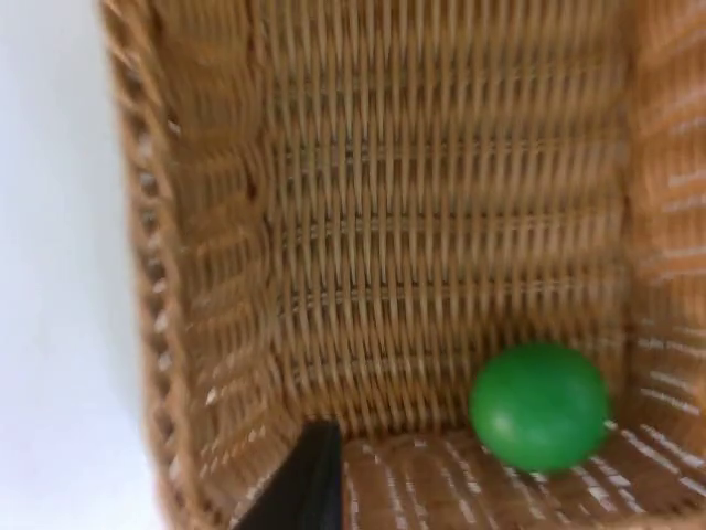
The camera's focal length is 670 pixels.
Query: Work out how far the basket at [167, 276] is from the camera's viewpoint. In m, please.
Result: 0.197 m from the camera.
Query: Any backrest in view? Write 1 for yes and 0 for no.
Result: 0
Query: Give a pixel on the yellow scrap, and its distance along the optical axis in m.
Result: There isn't a yellow scrap in this view.
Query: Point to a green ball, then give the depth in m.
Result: [538, 406], 0.205 m
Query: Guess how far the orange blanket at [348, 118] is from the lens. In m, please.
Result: There isn't an orange blanket in this view.
